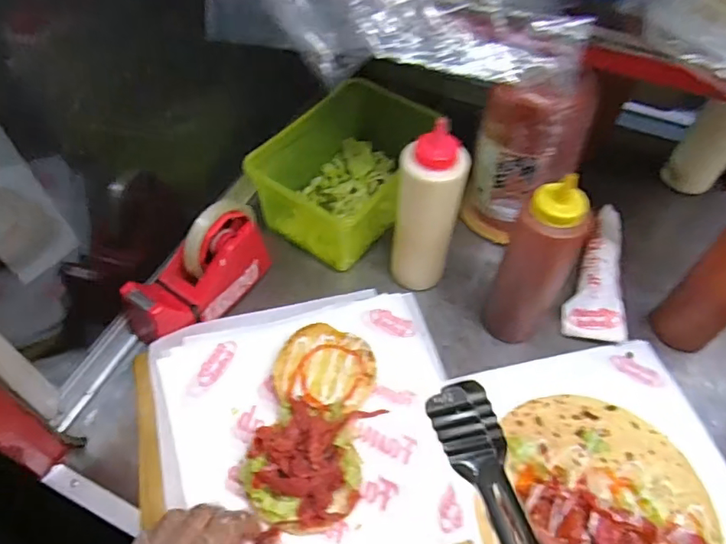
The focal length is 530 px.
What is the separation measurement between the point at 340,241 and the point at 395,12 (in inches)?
9.84

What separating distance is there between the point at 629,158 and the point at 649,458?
400 mm

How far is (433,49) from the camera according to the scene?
411mm

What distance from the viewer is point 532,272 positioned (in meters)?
0.490

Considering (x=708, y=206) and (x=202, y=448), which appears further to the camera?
(x=708, y=206)

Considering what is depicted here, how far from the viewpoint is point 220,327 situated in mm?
554

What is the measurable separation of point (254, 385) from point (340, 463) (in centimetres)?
12.9

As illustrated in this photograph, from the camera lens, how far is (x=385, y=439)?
503 millimetres

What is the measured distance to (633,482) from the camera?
0.484m

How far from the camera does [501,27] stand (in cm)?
40.7

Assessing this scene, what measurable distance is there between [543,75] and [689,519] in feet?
1.283

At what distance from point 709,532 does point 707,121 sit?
462 millimetres

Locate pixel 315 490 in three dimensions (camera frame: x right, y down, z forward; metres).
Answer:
(-0.040, 0.182, 0.442)

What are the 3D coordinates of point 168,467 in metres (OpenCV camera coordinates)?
(-0.179, 0.180, 0.485)

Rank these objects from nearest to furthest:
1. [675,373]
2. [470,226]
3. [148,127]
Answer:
[675,373] < [470,226] < [148,127]

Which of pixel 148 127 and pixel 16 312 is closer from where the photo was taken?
pixel 16 312

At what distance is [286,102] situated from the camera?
0.773 meters

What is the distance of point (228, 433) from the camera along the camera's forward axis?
505mm

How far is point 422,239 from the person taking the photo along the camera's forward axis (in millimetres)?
548

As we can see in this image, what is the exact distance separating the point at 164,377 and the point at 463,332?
1.037 feet

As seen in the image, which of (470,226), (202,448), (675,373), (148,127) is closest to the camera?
(202,448)

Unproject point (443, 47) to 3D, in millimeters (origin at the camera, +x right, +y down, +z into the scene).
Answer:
(61, -172, 410)
